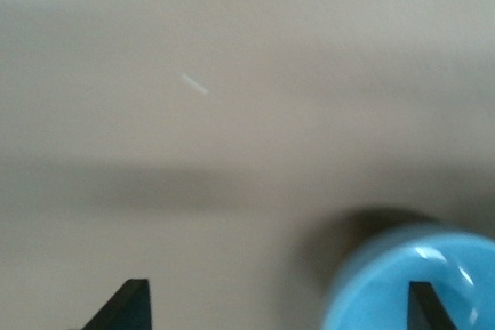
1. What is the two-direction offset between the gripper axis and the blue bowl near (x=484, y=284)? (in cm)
11.8 to the right; 3.4 down
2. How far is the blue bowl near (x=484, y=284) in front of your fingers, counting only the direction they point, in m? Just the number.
0.101
